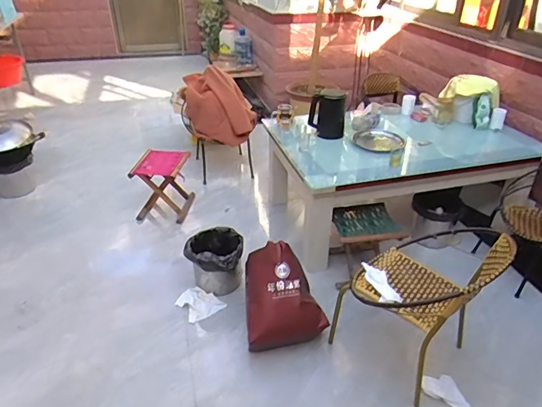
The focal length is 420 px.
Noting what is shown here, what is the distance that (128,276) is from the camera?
2186 mm

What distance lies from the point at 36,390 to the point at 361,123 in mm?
1899

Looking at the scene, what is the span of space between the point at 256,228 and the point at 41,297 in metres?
1.237

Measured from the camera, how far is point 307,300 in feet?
5.261

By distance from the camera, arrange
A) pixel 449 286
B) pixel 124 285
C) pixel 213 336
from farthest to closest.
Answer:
pixel 124 285 > pixel 213 336 > pixel 449 286

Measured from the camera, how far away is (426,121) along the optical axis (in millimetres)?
2396

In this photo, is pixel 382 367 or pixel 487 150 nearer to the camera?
pixel 382 367

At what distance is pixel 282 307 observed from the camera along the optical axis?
1.567 meters

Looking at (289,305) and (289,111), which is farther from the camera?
(289,111)

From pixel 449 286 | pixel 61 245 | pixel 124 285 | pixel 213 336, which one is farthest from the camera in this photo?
pixel 61 245

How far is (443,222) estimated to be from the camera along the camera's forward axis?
2.114m

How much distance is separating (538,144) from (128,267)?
7.125 feet

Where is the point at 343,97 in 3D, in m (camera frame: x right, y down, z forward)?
(0.368, -0.543, 2.143)

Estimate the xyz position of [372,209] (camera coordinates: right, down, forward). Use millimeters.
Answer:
(495, 28, 2049)

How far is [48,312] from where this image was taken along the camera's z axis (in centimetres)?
190.1

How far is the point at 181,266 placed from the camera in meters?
2.242

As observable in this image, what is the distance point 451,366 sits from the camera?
1580mm

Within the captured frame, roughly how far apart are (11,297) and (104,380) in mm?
741

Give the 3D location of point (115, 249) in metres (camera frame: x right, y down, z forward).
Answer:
(-0.844, 0.247, 2.310)

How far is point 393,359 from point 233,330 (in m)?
0.639

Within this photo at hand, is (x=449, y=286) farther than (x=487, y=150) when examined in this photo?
No

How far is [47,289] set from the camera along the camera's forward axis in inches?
79.39

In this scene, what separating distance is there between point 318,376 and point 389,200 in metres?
0.948
